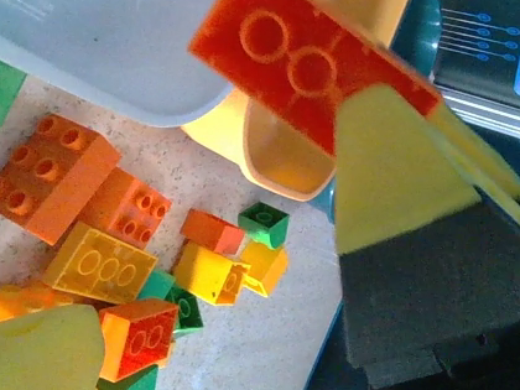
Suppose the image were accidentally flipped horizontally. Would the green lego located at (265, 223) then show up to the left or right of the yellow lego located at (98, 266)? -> Left.
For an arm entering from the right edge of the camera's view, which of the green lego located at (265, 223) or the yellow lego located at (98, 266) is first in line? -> The green lego.
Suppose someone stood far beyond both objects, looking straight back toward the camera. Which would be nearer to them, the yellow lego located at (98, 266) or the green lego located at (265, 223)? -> The green lego.
